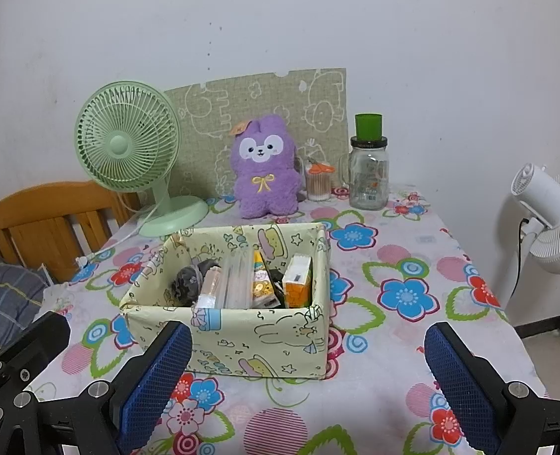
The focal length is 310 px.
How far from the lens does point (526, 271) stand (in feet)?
2.61

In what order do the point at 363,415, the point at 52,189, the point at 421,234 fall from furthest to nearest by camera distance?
the point at 52,189
the point at 421,234
the point at 363,415

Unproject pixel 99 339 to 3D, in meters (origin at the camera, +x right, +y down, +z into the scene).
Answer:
(-0.256, 0.151, 0.353)

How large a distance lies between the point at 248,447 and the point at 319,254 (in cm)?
19.9

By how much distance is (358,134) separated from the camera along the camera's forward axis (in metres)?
0.55

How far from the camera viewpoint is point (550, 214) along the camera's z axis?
1.618 feet

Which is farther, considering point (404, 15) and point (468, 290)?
point (404, 15)

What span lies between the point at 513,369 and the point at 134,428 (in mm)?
343

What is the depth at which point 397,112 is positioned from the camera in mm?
622

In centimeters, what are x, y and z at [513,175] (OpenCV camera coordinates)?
(62.7, -15.2, 64.3)

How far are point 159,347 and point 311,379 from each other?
0.754ft

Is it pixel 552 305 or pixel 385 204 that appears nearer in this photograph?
pixel 385 204

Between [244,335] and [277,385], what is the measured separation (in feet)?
0.25

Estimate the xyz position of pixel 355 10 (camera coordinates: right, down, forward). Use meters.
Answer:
(0.149, -0.473, 0.524)

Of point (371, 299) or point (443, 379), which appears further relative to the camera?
point (371, 299)

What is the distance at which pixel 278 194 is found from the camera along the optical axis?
0.60m

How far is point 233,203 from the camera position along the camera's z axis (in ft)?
2.30

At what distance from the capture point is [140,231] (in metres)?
0.63

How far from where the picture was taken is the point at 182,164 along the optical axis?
2.388 feet

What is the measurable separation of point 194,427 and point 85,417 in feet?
0.77

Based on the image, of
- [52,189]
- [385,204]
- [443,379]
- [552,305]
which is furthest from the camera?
[552,305]

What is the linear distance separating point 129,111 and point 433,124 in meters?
0.64

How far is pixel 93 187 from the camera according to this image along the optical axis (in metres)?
0.73
